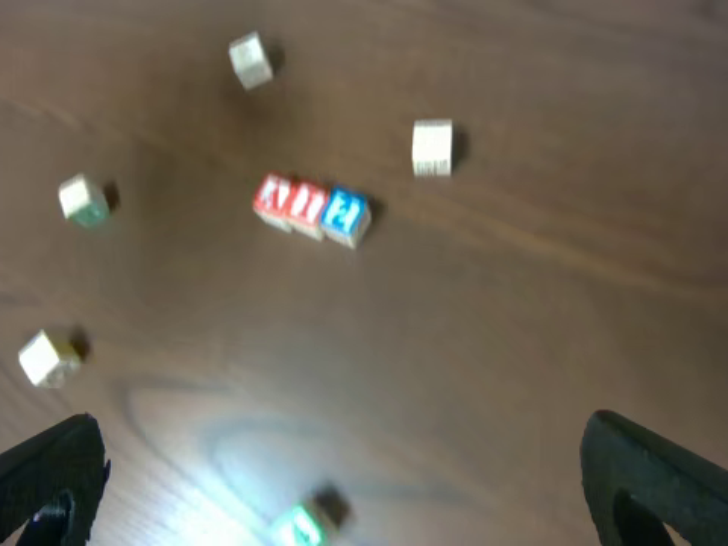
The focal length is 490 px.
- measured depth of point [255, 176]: 0.45 m
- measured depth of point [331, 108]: 0.46 m
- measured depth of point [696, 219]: 0.37 m
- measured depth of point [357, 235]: 0.40 m
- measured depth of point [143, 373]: 0.41 m
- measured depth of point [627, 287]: 0.37 m
